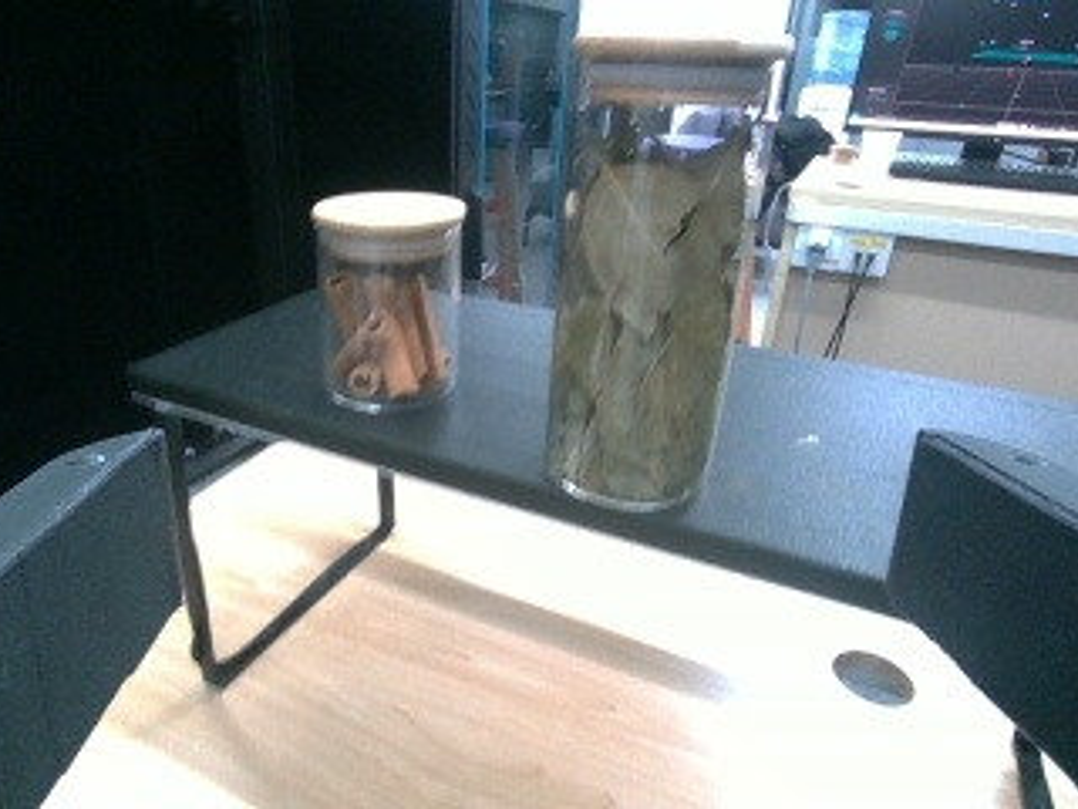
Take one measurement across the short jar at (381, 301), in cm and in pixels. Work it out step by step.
True span ~ 5.9 cm
Opposite edges: (325, 301), (459, 301)
Span in pixels = 459 - 325 = 134 px
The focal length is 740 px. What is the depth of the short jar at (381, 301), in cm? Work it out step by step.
Distance from the camera = focal length * true span / span in pixels = 740 * 5.9 / 134 = 32.6 cm
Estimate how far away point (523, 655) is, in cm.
46.7
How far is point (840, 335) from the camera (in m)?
1.441
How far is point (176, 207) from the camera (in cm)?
131.6
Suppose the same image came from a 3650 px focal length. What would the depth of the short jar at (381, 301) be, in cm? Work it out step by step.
Distance from the camera = focal length * true span / span in pixels = 3650 * 5.9 / 134 = 160.7 cm
